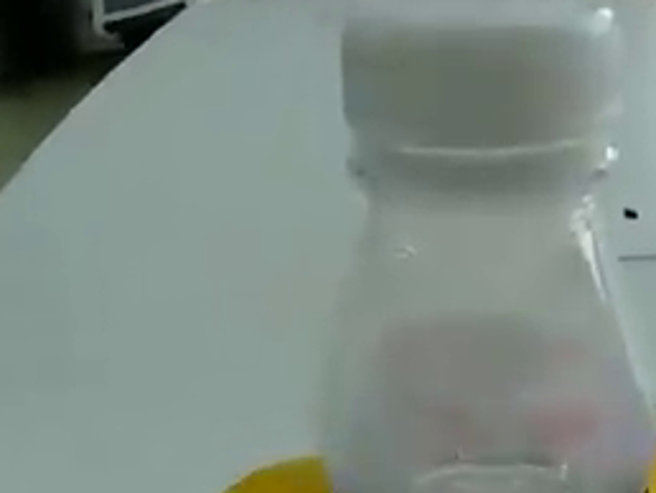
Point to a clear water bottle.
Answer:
(479, 354)

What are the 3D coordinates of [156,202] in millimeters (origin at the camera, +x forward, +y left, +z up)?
(350, 118, 28)

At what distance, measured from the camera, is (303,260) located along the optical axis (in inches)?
11.34

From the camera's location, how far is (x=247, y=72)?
50.1 cm

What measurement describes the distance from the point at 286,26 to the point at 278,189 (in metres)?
0.34

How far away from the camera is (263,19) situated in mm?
644

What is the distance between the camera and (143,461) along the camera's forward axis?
0.21 m

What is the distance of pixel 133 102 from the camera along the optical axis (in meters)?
0.49

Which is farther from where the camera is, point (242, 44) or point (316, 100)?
point (242, 44)

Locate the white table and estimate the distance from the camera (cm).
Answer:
[143,275], 29.6 cm

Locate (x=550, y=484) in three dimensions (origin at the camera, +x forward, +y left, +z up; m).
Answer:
(0.061, -0.027, -0.032)

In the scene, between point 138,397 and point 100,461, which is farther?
point 138,397

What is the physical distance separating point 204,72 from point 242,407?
392 mm

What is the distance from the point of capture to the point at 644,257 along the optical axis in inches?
9.93

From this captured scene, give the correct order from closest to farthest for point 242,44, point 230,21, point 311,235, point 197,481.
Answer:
point 197,481 → point 311,235 → point 242,44 → point 230,21

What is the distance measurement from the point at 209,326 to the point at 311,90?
260 mm

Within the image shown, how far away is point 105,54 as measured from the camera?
2.98 metres

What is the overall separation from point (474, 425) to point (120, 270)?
0.28 meters

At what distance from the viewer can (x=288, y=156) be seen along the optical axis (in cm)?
37.1
